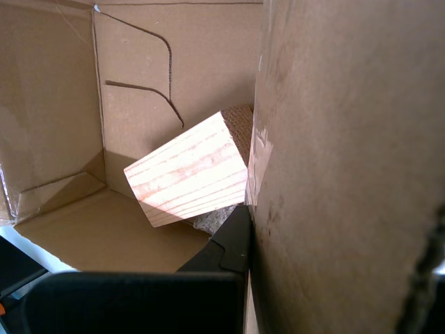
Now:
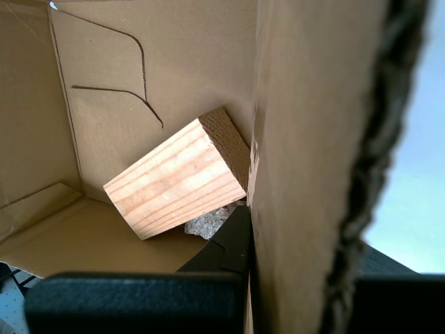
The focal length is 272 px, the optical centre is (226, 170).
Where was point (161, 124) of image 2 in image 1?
[182, 123]
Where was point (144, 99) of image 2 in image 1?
[168, 98]
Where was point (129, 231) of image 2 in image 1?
[143, 220]
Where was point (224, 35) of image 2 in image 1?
[248, 39]
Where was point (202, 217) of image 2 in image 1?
[214, 212]
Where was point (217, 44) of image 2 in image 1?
[241, 48]
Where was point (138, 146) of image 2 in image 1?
[159, 142]
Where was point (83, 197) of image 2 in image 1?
[105, 188]
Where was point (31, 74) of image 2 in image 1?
[70, 70]
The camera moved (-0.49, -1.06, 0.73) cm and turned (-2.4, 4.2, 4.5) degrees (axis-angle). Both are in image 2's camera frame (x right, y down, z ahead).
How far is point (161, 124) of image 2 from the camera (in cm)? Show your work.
Match in image 1: (182, 123)
Lens distortion: small
Without the rotation = (182, 123) rotated by (2.4, -4.2, -4.5) degrees = (157, 115)
Shift in y = 115 - 124 = -9 px, too small to triangulate
Depth by eye: about 22.8 cm
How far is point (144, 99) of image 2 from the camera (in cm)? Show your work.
Match in image 1: (168, 98)
Lens distortion: small
Without the rotation = (168, 98) rotated by (2.4, -4.2, -4.5) degrees = (140, 90)
Shift in y = 90 - 99 = -9 px, too small to triangulate
Depth by eye: about 22.7 cm
